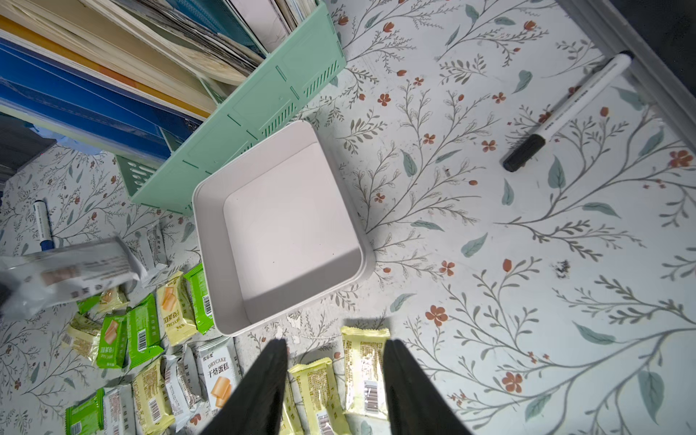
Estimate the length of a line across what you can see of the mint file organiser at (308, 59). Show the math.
True size ≈ 33.2 cm
Edge pixels: (133, 201), (339, 42)
Size in the image = √((339 − 133)² + (201 − 42)²) = 260 px
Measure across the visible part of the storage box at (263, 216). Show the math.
True size ≈ 19.2 cm
Edge pixels: (238, 158), (302, 305)
Size in the image = √((302 − 238)² + (305 − 158)²) = 160 px
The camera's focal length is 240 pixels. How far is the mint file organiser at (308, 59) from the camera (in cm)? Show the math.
Distance = focal length × true size ÷ size in the image = 240 × 33.2 ÷ 260 = 30.6 cm
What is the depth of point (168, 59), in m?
0.29
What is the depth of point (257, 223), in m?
0.34
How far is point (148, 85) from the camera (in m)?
0.28
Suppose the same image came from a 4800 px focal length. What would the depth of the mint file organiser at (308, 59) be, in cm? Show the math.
Distance = focal length × true size ÷ size in the image = 4800 × 33.2 ÷ 260 = 612.9 cm
